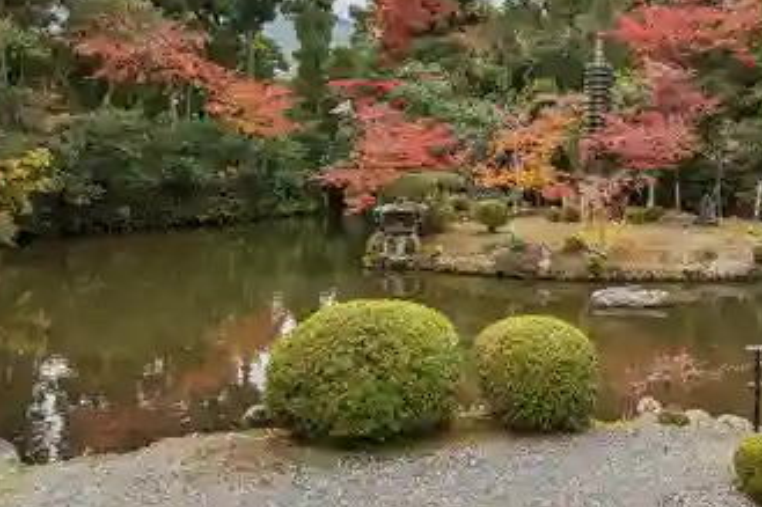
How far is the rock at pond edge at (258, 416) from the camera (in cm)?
821.1
